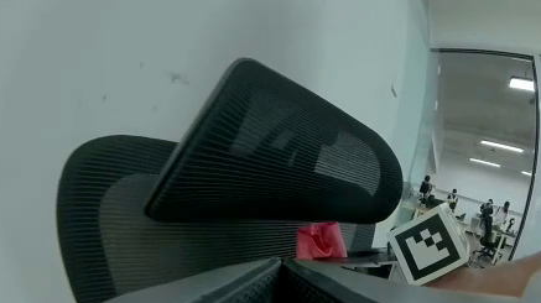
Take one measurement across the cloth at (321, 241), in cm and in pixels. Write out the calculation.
Real span ≈ 6.8 cm
Edge pixels: (296, 241), (343, 241)
Span in the image = 343 - 296 = 47 px
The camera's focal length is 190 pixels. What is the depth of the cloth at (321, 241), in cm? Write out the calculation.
Distance from the camera = focal length × real span / span in the image = 190 × 6.8 / 47 = 27.5 cm
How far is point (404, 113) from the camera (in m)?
0.81
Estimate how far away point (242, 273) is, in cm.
8.5
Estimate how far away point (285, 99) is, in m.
0.20
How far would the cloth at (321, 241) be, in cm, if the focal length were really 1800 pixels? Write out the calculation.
Distance from the camera = focal length × real span / span in the image = 1800 × 6.8 / 47 = 260.4 cm
